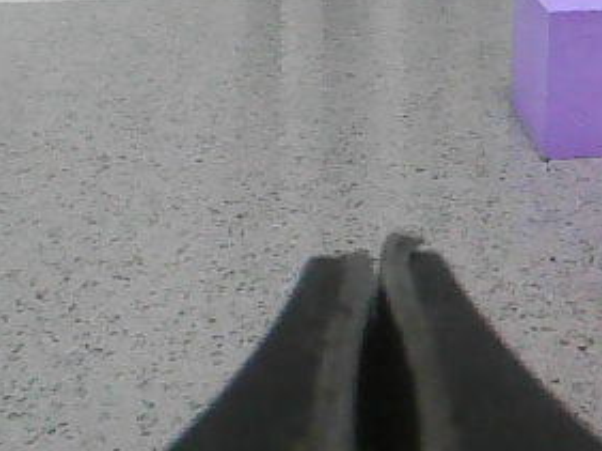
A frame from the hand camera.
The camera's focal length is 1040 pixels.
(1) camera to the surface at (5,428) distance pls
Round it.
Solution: Approx. 27 cm.
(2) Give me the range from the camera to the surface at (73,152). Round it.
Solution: Approx. 43 cm.
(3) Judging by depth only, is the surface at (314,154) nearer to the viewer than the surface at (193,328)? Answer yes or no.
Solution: No.
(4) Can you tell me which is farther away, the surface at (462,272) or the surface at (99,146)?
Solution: The surface at (99,146).
